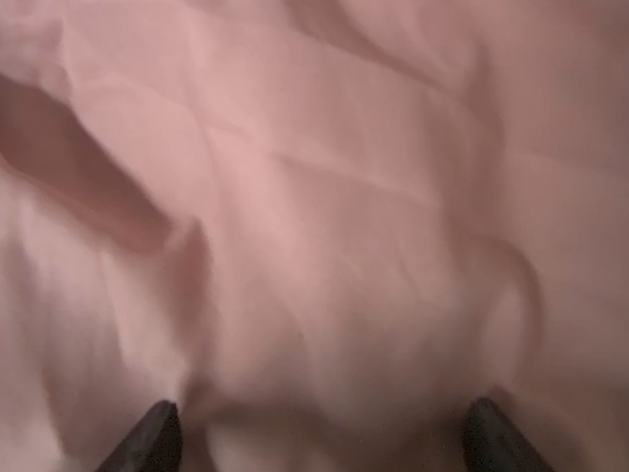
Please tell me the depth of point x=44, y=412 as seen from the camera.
Approx. 10.7cm.
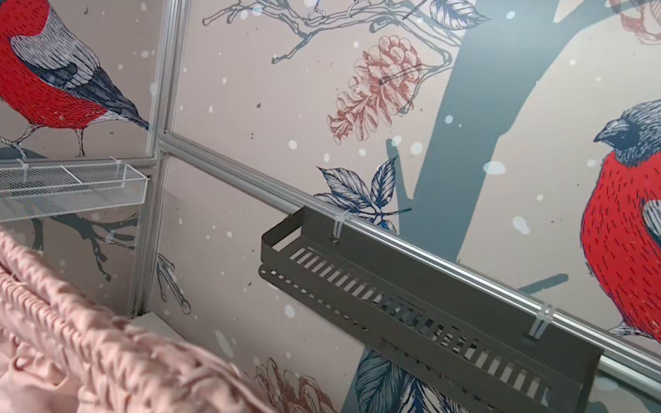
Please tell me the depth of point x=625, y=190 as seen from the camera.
Approx. 57.4cm.
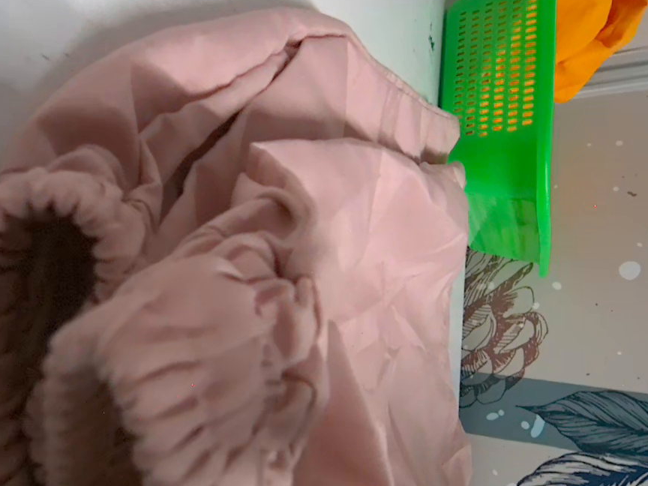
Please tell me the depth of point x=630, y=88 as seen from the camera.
Approx. 86.7cm.
